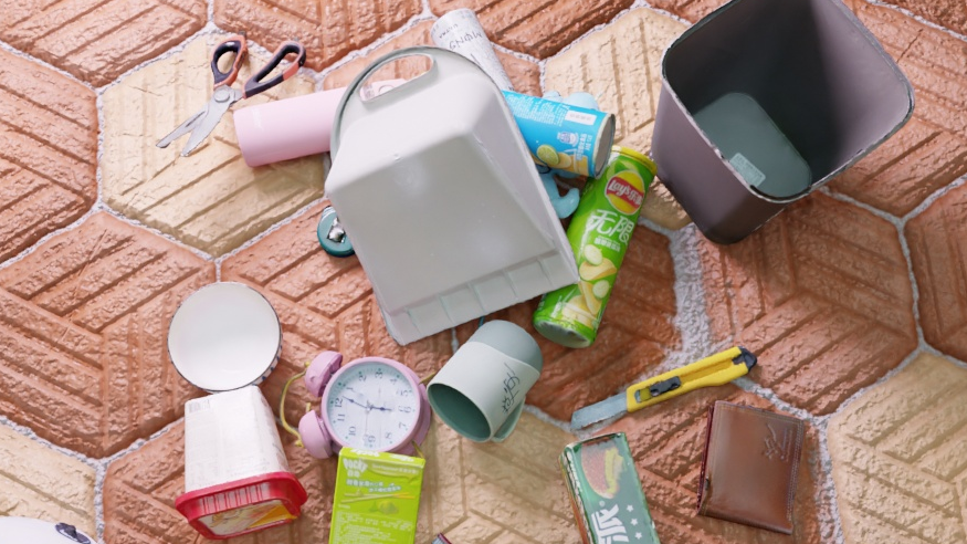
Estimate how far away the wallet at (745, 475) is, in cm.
105.7
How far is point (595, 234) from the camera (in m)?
1.055
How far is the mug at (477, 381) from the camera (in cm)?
104.7
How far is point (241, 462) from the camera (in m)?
0.960
